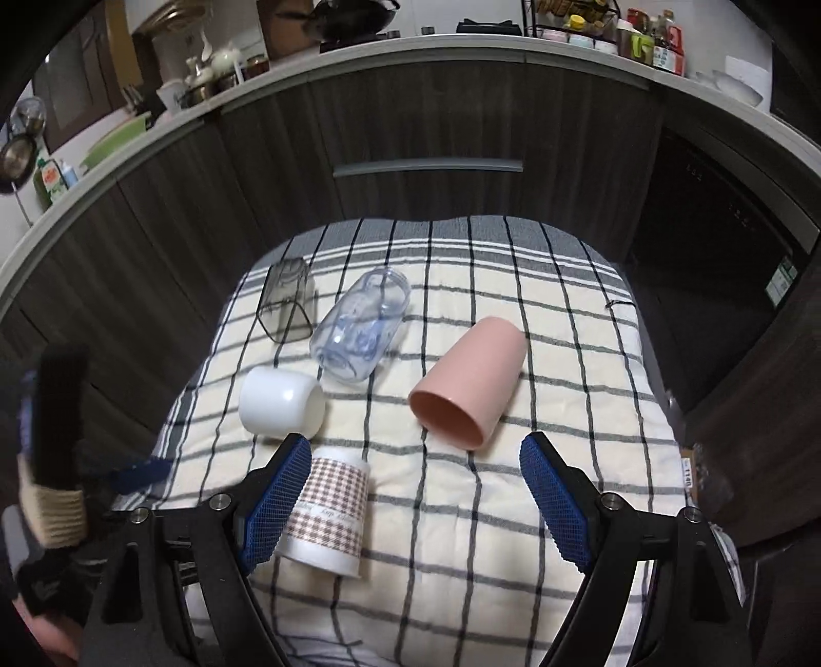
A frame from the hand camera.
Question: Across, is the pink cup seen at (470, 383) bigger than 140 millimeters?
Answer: No

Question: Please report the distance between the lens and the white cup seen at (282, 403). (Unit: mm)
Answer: Approximately 252 millimeters

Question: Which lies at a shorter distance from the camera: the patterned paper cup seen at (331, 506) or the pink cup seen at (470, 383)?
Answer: The patterned paper cup

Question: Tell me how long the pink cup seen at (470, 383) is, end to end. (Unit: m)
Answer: Approximately 0.122 meters

